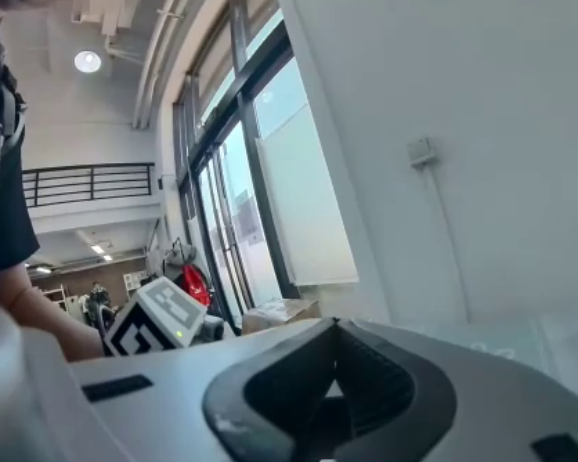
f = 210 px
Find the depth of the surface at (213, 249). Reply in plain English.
Looking through the camera, the surface at (213, 249) is about 287.2 centimetres away.
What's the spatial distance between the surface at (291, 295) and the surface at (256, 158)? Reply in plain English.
The distance from the surface at (291, 295) to the surface at (256, 158) is 119.2 centimetres.
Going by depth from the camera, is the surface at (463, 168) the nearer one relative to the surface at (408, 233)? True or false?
true
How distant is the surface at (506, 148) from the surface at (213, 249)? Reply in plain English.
Going straight from the surface at (213, 249) to the surface at (506, 148) covers 302.8 centimetres.
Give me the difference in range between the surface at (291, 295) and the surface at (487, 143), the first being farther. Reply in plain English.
Seen from the camera, the surface at (291, 295) lies further off than the surface at (487, 143) by about 132.2 centimetres.
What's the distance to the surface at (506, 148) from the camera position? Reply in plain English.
Measured from the camera, the surface at (506, 148) is 35.1 centimetres away.
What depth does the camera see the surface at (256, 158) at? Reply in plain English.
Measured from the camera, the surface at (256, 158) is 178.4 centimetres away.
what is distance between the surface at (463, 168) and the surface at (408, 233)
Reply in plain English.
The direct distance between the surface at (463, 168) and the surface at (408, 233) works out to 27.8 centimetres.
